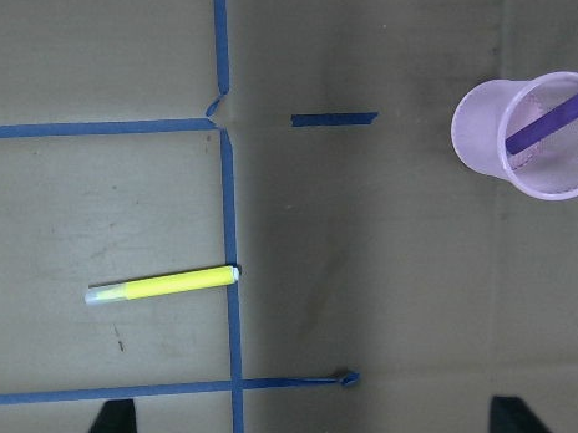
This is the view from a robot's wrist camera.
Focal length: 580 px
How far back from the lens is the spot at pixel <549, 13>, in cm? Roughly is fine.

49 centimetres.

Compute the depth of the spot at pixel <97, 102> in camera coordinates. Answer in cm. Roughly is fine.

Approximately 47 centimetres.

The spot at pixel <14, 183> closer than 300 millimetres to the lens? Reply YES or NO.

NO.

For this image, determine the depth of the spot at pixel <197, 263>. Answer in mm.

506 millimetres.

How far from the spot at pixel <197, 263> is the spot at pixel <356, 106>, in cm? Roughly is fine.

Around 19 centimetres, point to point.

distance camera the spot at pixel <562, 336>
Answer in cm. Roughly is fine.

Somewhere near 55 centimetres.

